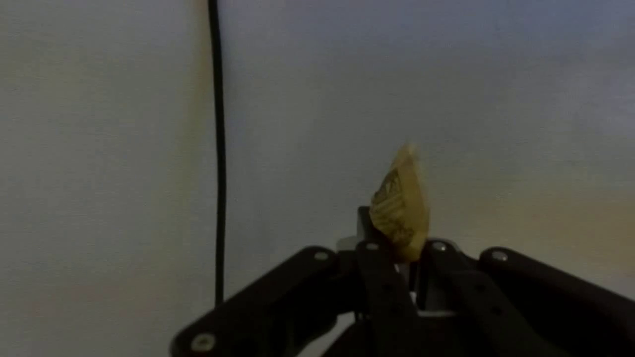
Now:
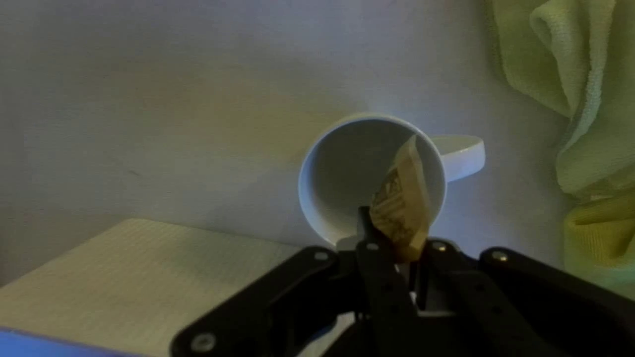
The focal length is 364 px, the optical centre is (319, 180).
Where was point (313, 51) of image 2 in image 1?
out of view
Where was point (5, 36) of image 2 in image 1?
[263, 159]
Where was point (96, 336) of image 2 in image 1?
out of view
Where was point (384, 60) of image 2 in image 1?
out of view
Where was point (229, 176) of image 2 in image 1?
hidden
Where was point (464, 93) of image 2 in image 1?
out of view
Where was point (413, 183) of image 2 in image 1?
moved
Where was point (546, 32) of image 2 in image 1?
out of view
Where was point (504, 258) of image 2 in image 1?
on the gripper
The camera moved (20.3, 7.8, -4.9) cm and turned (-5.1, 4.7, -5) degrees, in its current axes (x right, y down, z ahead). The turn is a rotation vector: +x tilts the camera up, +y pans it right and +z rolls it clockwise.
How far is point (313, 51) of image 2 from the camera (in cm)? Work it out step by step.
Match in image 1: out of view, so can't triangulate
Depth ≈ 28.4 cm
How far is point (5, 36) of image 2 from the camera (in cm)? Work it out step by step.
Match in image 1: (263, 159)
Lens distortion: small
With the camera's turn undone = (263, 159) rotated by (5.1, -4.7, 5) degrees = (235, 119)
Shift in x = 235 − 5 = 230 px
Pixels from centre = 235 − 319 = -84 px
Depth = (focal length × move right − pixels from centre × move ahead) / shift = (364 × 20.3 − (-84) × (-4.9)) / 230 = (7389.2 − 411.6) / 230 = 6977.6 / 230 = 30.3 cm
